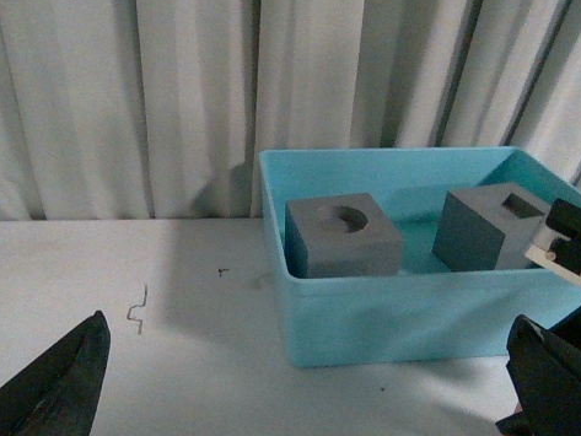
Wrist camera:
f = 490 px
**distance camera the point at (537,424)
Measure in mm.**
Approximately 94 millimetres.

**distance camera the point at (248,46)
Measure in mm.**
Approximately 506 millimetres.

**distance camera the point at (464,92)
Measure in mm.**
Approximately 576 millimetres.

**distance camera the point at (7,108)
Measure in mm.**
Approximately 511 millimetres.

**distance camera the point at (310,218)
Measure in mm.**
Approximately 465 millimetres.

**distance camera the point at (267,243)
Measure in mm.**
Approximately 535 millimetres.

